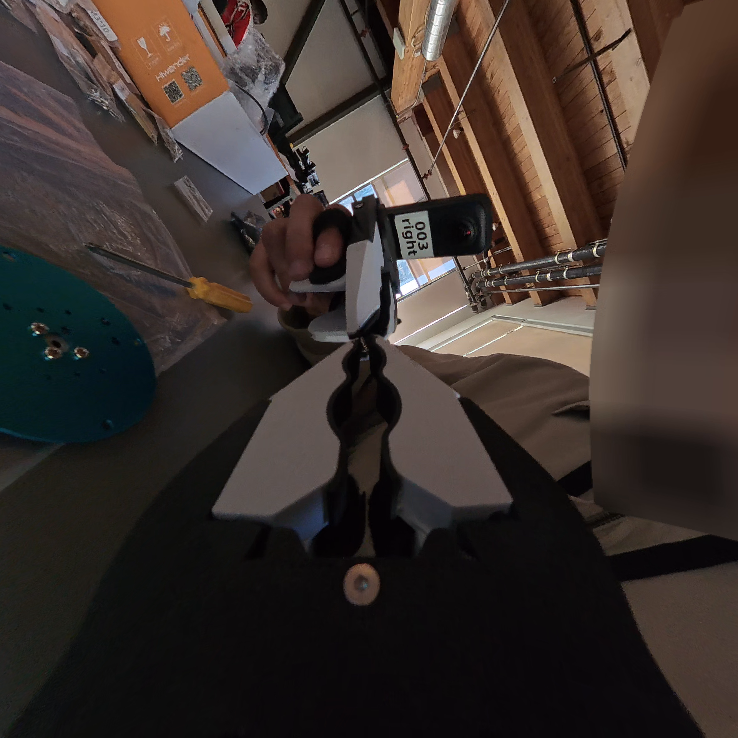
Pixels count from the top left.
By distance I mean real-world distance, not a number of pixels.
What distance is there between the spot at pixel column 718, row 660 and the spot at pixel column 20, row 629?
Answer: 28.0 centimetres
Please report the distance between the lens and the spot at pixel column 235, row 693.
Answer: 3.9 centimetres
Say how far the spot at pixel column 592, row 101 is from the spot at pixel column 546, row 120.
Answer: 42.2 centimetres
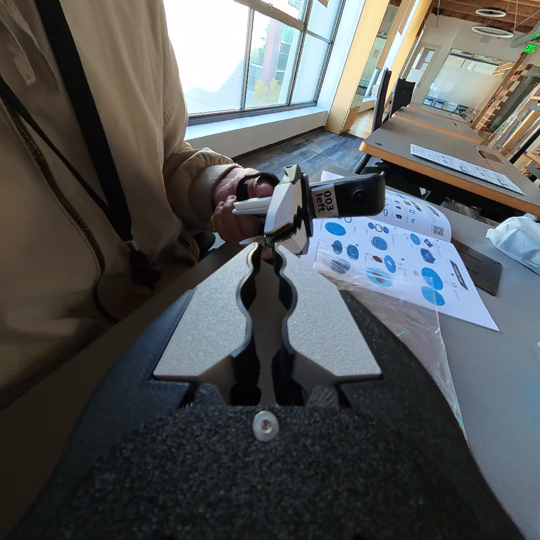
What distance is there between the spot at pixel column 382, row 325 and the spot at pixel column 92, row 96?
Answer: 27.2 centimetres
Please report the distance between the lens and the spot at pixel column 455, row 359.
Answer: 26.2 centimetres
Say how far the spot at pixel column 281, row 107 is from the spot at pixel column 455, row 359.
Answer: 381.6 centimetres
